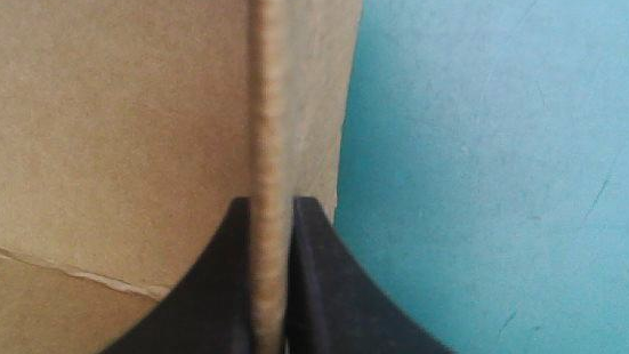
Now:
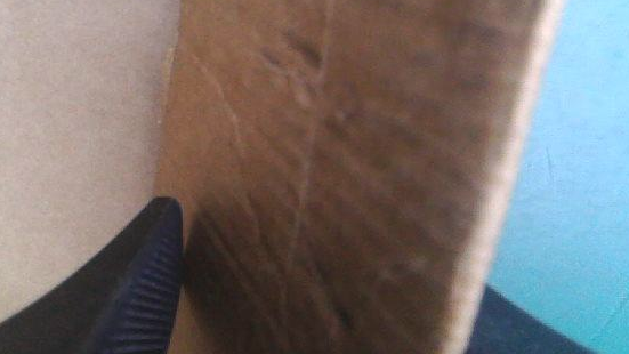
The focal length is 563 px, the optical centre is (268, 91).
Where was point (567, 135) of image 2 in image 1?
[566, 74]
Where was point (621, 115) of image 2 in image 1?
[599, 61]
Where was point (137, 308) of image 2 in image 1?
on the gripper
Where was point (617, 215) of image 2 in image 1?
[607, 127]
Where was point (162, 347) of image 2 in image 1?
on the gripper
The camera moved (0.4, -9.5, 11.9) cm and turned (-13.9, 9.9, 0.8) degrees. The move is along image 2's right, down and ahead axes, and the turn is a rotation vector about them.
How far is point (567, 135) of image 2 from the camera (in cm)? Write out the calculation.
In image 1: (566, 74)
Lens distortion: small
Corrected for the turn = (566, 74) rotated by (13.9, -9.9, -0.8) degrees = (458, -64)
Shift in y = -64 - 135 = -199 px
Pixels from centre = -64 - 91 = -155 px
Depth = (focal length * move down - pixels from centre * move ahead) / shift = (563 * (-9.5) - (-155) * 11.9) / (-199) = (-5348.5 - (-1844.5)) / (-199) = -3504 / (-199) = 17.6 cm
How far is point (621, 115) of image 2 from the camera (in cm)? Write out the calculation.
In image 1: (599, 61)
Lens distortion: small
Corrected for the turn = (599, 61) rotated by (13.9, -9.9, -0.8) degrees = (488, -76)
Shift in y = -76 - 115 = -191 px
Pixels from centre = -76 - 91 = -167 px
Depth = (focal length * move down - pixels from centre * move ahead) / shift = (563 * (-9.5) - (-167) * 11.9) / (-191) = (-5348.5 - (-1987.3)) / (-191) = -3361.2 / (-191) = 17.6 cm
